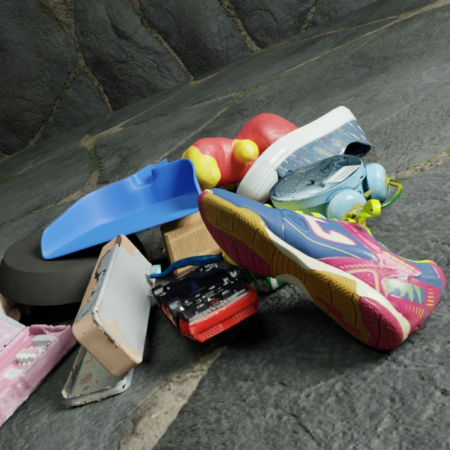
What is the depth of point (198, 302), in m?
0.59
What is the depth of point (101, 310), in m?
0.61
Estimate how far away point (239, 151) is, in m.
0.88
